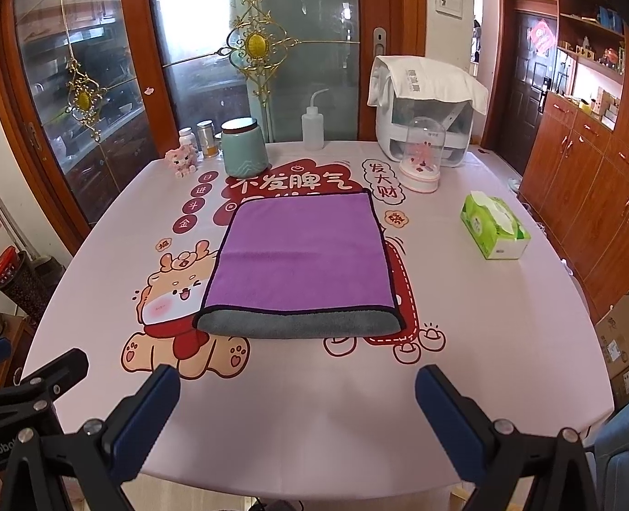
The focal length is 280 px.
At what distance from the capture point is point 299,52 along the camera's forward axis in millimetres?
671

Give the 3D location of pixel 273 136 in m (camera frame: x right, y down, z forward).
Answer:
(-0.131, -0.401, 0.873)

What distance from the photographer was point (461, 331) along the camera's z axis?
14.37 inches

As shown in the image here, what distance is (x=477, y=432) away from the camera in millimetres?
62

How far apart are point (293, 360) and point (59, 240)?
151.8 centimetres

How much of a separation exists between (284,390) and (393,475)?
6.78 inches

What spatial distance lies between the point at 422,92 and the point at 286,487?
0.782 metres

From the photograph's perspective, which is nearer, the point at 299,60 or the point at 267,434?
the point at 267,434

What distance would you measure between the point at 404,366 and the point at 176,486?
40.10 inches

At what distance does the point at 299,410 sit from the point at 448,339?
231 millimetres

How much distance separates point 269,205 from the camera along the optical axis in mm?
577

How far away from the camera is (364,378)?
324 mm

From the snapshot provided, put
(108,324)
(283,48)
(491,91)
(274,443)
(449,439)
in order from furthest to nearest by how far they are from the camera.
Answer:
(491,91), (283,48), (108,324), (274,443), (449,439)

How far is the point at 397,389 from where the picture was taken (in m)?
0.311

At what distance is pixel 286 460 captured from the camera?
9.88 inches

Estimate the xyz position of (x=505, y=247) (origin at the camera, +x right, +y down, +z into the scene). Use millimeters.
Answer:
(361, -25, 441)

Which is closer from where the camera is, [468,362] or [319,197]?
[468,362]

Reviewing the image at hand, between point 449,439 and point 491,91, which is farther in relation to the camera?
point 491,91

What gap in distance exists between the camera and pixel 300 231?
514 millimetres

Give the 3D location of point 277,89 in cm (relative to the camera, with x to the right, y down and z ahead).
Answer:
(-10.5, -51.9, 75.6)

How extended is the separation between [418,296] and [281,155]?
0.559 meters

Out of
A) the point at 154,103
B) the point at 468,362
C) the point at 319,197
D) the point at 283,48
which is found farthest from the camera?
the point at 154,103

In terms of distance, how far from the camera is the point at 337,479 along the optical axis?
0.235 m
